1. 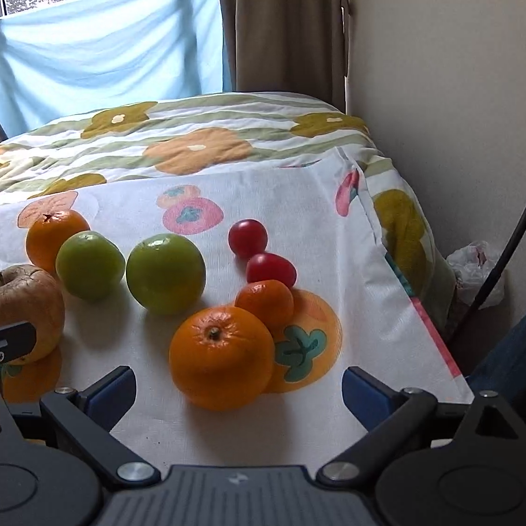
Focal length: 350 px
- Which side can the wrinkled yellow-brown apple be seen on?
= left
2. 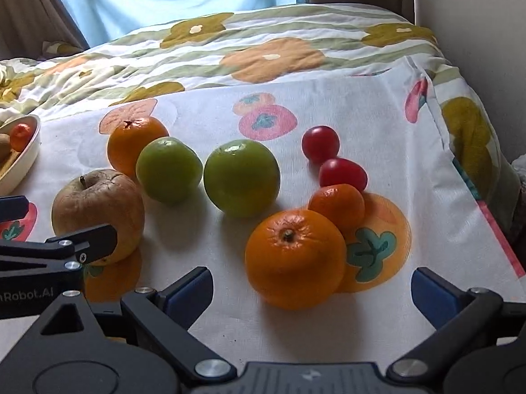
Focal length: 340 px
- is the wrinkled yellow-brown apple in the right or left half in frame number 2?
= left
